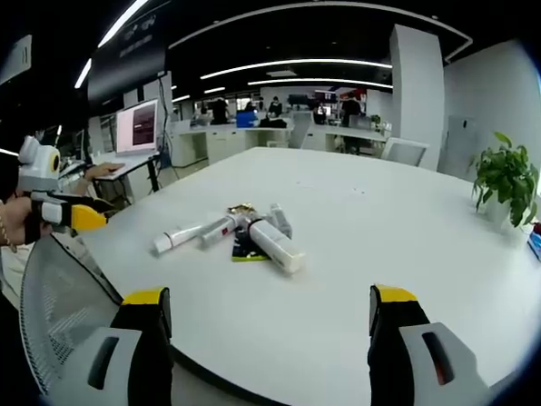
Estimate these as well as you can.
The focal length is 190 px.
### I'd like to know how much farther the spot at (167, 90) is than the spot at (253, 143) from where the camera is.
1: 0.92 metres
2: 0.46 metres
1

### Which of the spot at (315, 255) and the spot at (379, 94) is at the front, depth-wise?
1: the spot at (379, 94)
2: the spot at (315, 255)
2

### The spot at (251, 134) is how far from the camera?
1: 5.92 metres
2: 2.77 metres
2

